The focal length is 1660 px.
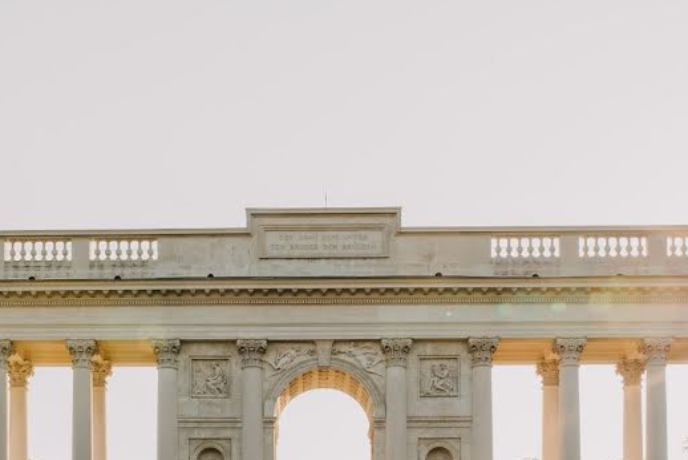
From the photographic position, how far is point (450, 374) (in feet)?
222

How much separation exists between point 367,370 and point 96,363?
11.4 m

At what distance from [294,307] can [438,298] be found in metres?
5.90

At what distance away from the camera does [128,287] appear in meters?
66.7

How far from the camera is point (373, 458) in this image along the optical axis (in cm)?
6759

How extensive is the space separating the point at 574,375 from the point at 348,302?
378 inches

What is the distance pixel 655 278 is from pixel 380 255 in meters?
11.1

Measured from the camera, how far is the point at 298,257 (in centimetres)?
6824

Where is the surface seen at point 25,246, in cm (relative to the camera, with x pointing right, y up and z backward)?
(-1309, -68, -6826)

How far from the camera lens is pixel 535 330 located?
221 ft

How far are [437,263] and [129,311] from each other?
12731mm

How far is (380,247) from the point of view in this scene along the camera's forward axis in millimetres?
68342

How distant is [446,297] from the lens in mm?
67284

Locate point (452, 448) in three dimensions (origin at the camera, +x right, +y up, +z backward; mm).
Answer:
(4409, -8894, -67371)

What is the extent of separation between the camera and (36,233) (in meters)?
67.8

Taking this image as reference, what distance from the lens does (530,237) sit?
68.5 m

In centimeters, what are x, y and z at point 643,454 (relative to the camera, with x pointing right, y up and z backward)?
(1294, -967, -7152)

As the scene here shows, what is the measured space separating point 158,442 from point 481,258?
1515cm
